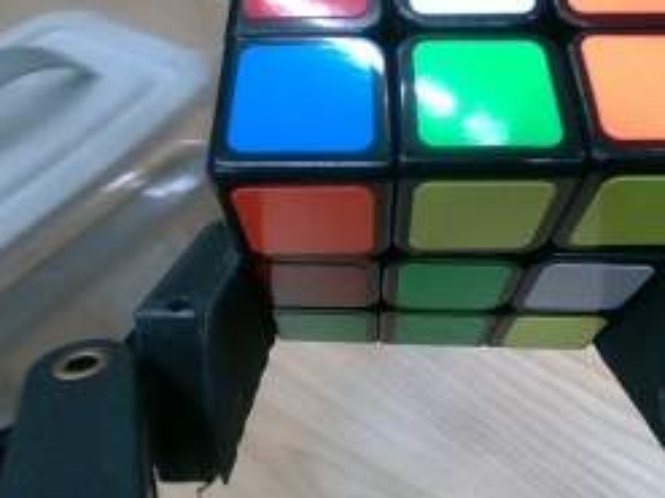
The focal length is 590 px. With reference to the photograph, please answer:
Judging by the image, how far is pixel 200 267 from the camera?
8.0 cm

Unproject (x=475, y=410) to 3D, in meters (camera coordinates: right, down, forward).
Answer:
(0.063, 0.071, 0.257)

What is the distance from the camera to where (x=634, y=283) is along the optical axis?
79 millimetres

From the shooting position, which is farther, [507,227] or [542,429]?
[542,429]

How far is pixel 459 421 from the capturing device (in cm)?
25.4

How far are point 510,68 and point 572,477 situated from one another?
22.3 cm

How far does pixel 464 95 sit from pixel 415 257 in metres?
0.023

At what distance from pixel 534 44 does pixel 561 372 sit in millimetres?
233

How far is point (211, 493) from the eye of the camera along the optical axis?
0.787ft

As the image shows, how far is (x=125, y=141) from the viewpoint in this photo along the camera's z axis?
0.375 meters

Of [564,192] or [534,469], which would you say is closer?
[564,192]

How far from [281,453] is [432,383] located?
0.073 meters

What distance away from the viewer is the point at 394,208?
6.6 cm

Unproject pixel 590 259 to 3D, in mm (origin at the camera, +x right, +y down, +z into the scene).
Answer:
(34, 1, 74)

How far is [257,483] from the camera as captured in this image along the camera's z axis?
0.241 metres

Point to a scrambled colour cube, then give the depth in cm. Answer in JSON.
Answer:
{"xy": [472, 122], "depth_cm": 6.1}

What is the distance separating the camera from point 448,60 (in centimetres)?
6.4

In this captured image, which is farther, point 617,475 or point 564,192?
point 617,475
